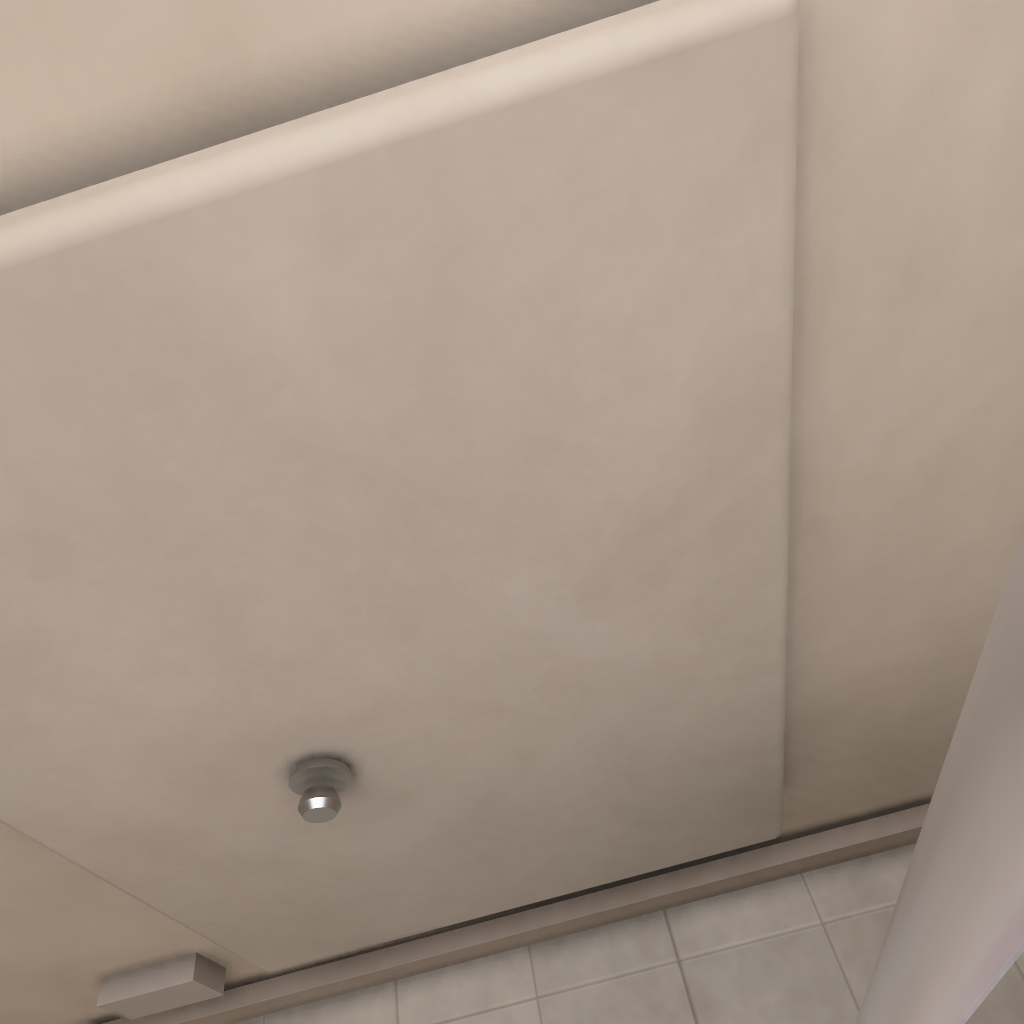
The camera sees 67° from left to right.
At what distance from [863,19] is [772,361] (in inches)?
9.77

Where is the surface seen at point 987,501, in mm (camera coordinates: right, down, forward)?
(586, -13, 955)

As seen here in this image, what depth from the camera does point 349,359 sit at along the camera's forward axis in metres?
0.584

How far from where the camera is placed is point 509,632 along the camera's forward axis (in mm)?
847

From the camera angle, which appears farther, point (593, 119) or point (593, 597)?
point (593, 597)

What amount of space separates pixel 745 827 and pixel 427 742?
0.669m

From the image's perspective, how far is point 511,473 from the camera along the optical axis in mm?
689

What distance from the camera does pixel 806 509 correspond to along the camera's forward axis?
91.0 cm

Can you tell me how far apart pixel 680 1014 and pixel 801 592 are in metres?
1.003

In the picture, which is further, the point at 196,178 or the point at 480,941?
the point at 480,941

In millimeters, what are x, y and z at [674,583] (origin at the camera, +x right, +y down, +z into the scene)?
(175, 77, 836)

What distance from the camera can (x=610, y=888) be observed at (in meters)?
1.614

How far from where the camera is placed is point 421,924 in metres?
1.394

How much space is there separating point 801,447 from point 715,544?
0.493 feet

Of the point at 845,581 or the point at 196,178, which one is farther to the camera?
the point at 845,581

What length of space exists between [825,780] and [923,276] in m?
1.047

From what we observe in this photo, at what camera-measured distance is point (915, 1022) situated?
10.63 inches

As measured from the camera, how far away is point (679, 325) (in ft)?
2.006

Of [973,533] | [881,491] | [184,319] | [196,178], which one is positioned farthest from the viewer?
[973,533]

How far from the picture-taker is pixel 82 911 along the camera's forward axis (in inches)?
51.86

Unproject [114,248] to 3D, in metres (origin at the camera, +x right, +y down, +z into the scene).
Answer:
(-0.257, -0.170, 0.501)

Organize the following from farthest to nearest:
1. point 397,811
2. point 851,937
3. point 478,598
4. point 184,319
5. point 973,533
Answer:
point 851,937 > point 397,811 > point 973,533 > point 478,598 > point 184,319

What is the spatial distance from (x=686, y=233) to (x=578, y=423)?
0.580 ft
